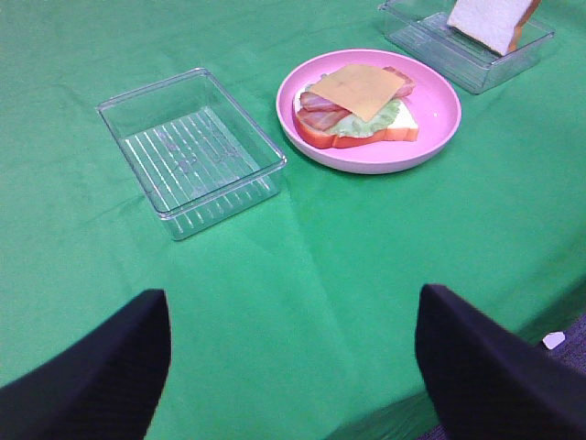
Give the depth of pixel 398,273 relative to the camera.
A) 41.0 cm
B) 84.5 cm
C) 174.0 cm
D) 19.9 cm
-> A
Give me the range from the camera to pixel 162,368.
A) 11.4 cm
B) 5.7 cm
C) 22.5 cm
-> A
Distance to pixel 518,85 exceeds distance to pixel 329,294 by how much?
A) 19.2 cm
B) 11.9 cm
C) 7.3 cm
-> A
